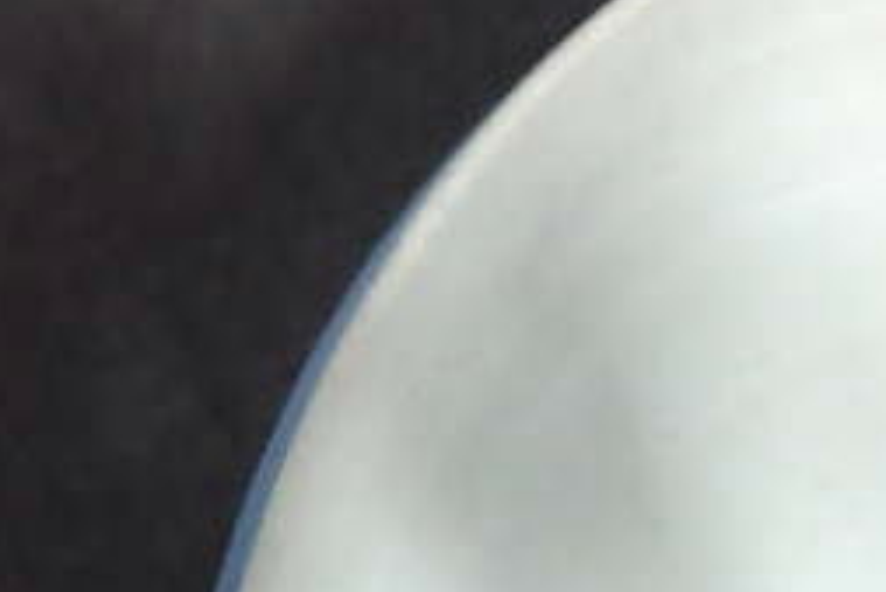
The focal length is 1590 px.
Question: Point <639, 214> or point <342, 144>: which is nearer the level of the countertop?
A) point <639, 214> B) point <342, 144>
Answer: B

